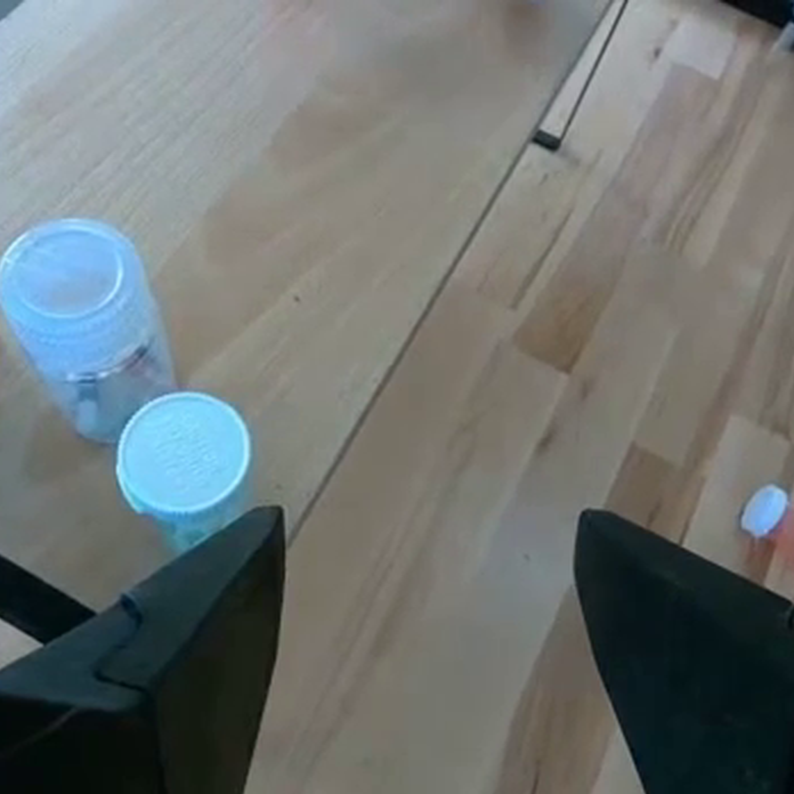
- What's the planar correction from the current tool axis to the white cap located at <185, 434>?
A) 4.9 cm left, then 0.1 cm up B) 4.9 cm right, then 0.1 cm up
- A
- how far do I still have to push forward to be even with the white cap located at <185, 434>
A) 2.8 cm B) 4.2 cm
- B
